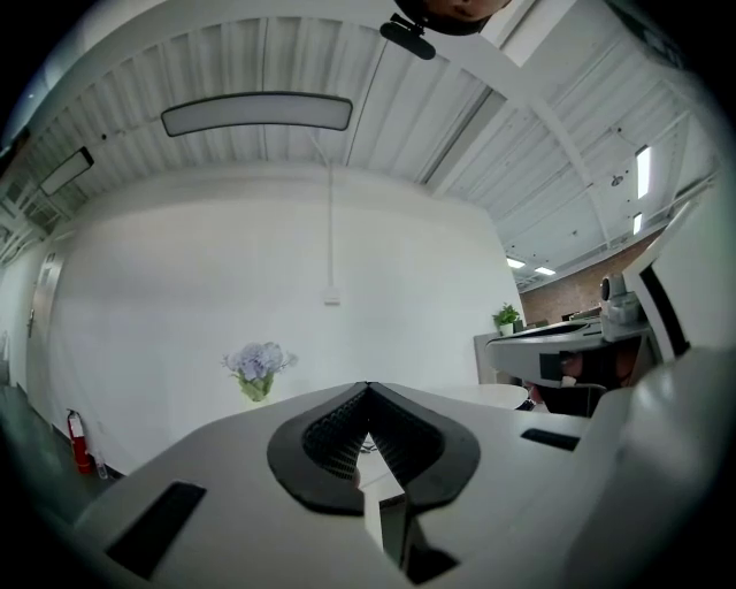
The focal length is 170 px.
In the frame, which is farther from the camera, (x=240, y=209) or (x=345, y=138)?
(x=345, y=138)

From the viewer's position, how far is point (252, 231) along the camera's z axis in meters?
0.949

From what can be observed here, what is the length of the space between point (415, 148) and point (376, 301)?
1.421m

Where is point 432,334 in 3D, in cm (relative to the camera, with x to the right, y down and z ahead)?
(43.2, 25.5, 109.6)

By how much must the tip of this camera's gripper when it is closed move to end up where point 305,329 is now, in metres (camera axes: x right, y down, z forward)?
(-0.340, 0.126, 0.771)

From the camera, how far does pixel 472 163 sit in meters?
1.346

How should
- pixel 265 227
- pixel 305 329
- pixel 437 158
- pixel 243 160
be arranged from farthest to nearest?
1. pixel 437 158
2. pixel 243 160
3. pixel 265 227
4. pixel 305 329

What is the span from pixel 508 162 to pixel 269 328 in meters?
2.572

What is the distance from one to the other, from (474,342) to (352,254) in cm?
110.9

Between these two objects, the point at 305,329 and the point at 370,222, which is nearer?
the point at 305,329

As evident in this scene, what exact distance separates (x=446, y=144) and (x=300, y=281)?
1694mm

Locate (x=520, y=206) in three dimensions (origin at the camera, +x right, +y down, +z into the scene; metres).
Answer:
(2.172, -1.276, 1.834)

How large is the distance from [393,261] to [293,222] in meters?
0.731

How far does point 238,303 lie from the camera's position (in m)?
0.809

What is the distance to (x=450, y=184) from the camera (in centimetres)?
143.0

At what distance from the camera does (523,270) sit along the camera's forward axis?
3975 millimetres

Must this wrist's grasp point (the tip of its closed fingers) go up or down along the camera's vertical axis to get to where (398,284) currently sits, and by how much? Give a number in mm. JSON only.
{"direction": "up", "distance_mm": 127}

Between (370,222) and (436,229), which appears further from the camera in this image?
(436,229)

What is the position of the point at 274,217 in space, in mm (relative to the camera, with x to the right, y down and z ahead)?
(-627, -522, 1022)

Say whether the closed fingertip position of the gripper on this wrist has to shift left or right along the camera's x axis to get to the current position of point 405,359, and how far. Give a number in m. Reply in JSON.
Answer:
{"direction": "right", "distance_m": 0.215}

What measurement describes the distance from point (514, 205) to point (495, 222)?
41.7 cm

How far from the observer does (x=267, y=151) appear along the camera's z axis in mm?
1102

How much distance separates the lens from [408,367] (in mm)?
976

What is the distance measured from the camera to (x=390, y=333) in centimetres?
101.3

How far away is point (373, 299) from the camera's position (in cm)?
104.8

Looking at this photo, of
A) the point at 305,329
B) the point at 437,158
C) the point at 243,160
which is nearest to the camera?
the point at 305,329

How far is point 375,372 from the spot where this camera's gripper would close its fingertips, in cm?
88.6
